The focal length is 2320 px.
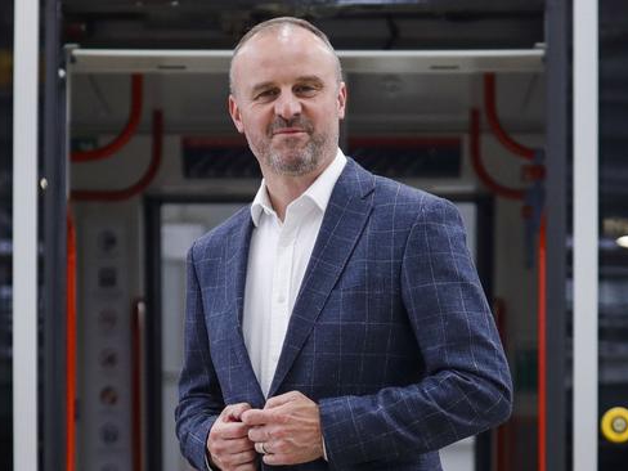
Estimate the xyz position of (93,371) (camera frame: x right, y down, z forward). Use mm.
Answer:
(-1072, 659, 11272)

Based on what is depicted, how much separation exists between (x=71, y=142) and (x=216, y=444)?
773 centimetres

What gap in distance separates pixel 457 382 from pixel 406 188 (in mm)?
397

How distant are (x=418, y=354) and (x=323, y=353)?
0.52 feet

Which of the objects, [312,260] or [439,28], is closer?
[312,260]

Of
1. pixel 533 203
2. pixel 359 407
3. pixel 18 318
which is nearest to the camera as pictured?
pixel 359 407

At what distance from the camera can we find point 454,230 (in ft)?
10.8

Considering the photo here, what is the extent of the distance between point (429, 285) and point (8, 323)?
3.18 meters

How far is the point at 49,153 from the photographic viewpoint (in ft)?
20.5

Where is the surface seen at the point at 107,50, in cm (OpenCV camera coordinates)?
(-61, -54, 684)

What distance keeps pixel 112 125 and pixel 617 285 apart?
200 inches

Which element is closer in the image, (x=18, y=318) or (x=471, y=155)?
(x=18, y=318)

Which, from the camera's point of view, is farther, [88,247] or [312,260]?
[88,247]

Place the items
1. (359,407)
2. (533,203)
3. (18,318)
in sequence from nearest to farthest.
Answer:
(359,407) < (18,318) < (533,203)

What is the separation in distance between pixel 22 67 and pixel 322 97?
320 centimetres

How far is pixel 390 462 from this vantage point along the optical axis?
10.8 ft

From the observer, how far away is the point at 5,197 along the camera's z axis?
6.29m

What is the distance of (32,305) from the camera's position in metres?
6.20

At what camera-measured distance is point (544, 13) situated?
639cm

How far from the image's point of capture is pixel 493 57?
6.75 m

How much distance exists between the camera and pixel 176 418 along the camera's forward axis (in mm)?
3714

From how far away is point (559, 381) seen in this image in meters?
6.14

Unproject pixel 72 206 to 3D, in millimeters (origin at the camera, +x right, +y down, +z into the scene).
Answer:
(-1183, -142, 11378)
